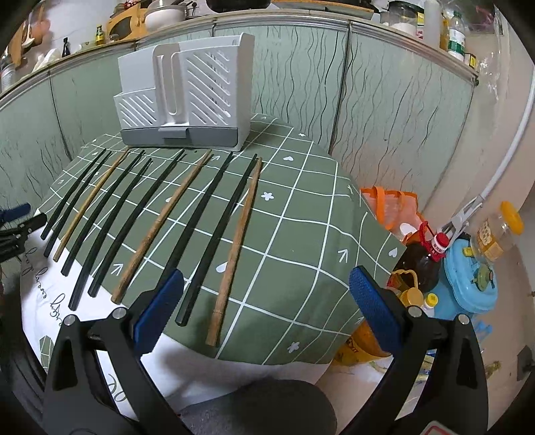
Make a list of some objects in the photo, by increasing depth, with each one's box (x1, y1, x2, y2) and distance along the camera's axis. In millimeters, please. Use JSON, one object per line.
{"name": "wooden chopstick", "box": [206, 158, 262, 346], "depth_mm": 124}
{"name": "black chopstick", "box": [88, 154, 183, 297], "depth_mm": 142}
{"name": "black chopstick", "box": [175, 154, 257, 326], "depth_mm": 146}
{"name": "black chopstick", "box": [156, 152, 233, 288], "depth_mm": 170}
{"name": "clear jar with yellow lid", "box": [399, 287, 424, 307], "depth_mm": 265}
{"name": "dark bottle with red cap", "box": [396, 222, 449, 293], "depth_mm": 381}
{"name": "orange bag", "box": [360, 186, 424, 241], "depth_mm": 550}

